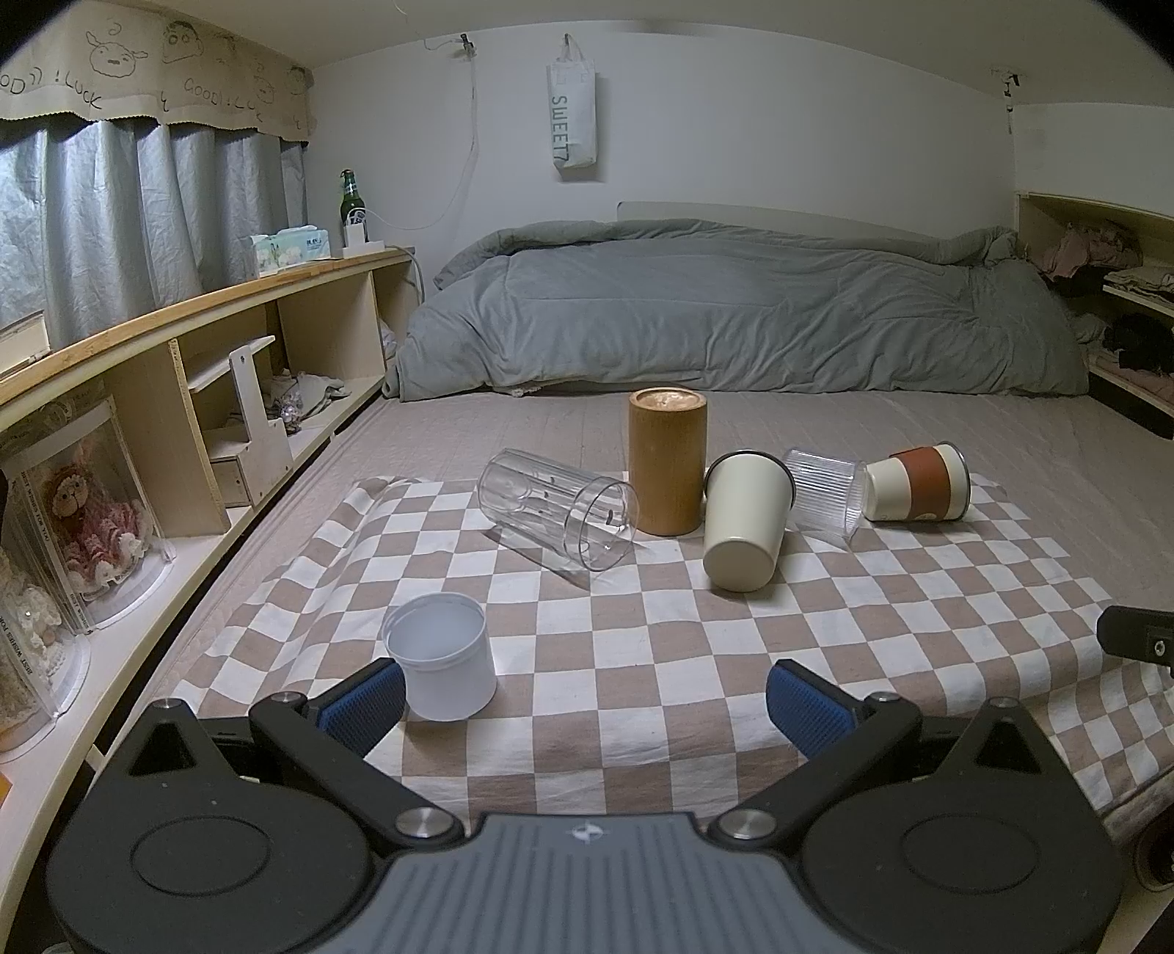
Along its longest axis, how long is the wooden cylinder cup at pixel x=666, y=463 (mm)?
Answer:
133 mm end to end.
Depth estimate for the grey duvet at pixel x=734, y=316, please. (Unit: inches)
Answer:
The depth is 42.5 in.
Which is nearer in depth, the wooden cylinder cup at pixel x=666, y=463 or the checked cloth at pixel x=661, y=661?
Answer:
The checked cloth, it seems.
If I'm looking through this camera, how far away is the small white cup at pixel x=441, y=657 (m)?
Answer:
Somewhere near 0.291 m.
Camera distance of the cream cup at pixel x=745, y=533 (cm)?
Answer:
Around 39.2 cm.
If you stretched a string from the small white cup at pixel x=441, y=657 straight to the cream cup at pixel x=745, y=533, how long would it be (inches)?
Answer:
Roughly 9.1 in.
